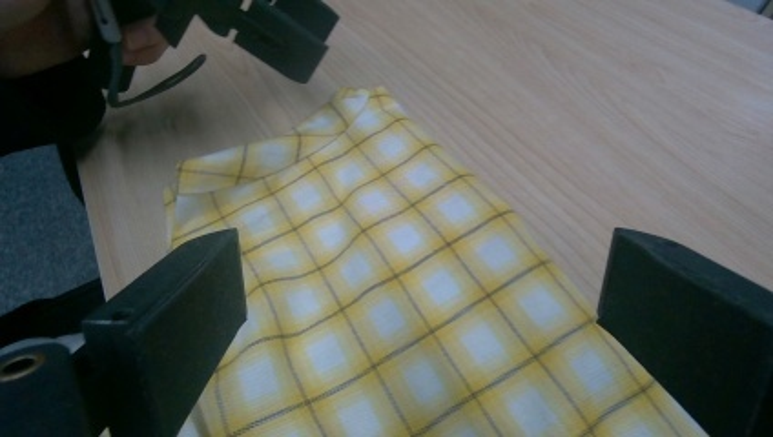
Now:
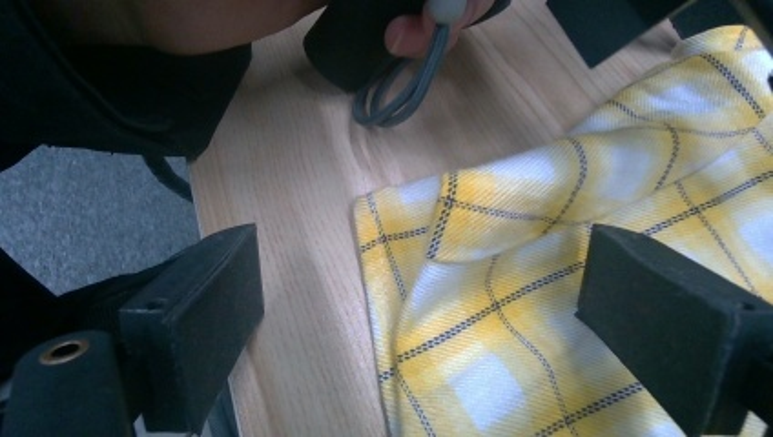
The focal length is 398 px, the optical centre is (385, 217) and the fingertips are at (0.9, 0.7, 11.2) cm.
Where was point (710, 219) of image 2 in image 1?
[321, 170]
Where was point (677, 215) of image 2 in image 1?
[307, 171]
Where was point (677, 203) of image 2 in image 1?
[308, 166]
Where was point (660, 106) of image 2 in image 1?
[309, 126]
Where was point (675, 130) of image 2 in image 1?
[301, 135]
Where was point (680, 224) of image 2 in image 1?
[308, 175]
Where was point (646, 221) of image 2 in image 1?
[293, 175]
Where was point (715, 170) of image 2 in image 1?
[326, 150]
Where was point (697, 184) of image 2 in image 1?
[317, 157]
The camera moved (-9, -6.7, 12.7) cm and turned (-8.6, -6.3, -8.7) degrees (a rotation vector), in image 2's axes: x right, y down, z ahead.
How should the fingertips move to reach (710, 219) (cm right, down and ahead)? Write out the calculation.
In image 1: (321, 170)
Lens distortion: small
With the camera's turn undone = (321, 170) rotated by (8.6, 6.3, 8.7) degrees = (376, 103)
Shift in x = 376 − 710 = -334 px
Pixels from centre = 376 − 385 = -9 px
Depth = (focal length × move right − pixels from centre × move ahead) / shift = (398 × (-9) − (-9) × 12.7) / (-334) = (-3582 − (-114.3)) / (-334) = -3467.7 / (-334) = 10.4 cm
Right of the camera = (x − centre x) × depth / focal length = (710 − 385) × 10.4 / 398 = 8.5 cm
Down from the camera = (y − centre y) × depth / focal length = (219 − 217) × 10.4 / 398 = 0.1 cm
From the fingertips = (right, down, depth) − fingertips = (8.5, 0.1, 10.4) − (0.9, 0.7, 11.2) = (7.6, -0.6, -0.8) cm
Is that point where the fingertips would close? no
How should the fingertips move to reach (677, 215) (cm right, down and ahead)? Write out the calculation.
In image 1: (307, 171)
Lens distortion: small
With the camera's turn undone = (307, 171) rotated by (8.6, 6.3, 8.7) degrees = (362, 102)
Shift in x = 362 − 677 = -315 px
Pixels from centre = 362 − 385 = -23 px
Depth = (focal length × move right − pixels from centre × move ahead) / shift = (398 × (-9) − (-23) × 12.7) / (-315) = (-3582 − (-292.1)) / (-315) = -3289.9 / (-315) = 10.4 cm
Right of the camera = (x − centre x) × depth / focal length = (677 − 385) × 10.4 / 398 = 7.6 cm
Down from the camera = (y − centre y) × depth / focal length = (215 − 217) × 10.4 / 398 = -0.1 cm
From the fingertips = (right, down, depth) − fingertips = (7.6, -0.1, 10.4) − (0.9, 0.7, 11.2) = (6.7, -0.8, -0.8) cm
Is that point where the fingertips would close? no
